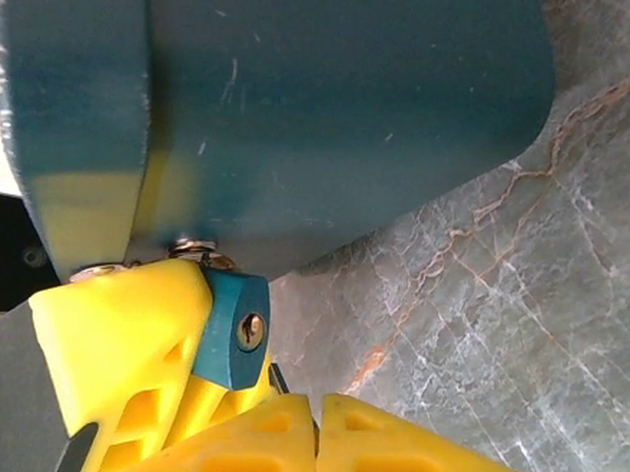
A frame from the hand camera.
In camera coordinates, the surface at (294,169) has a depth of 8.2 cm.
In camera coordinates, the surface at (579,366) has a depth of 11.2 cm.
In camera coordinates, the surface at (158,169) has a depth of 7.5 cm.
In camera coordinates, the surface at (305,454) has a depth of 7.2 cm.
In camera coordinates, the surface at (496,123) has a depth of 8.1 cm.
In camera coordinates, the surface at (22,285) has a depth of 18.3 cm.
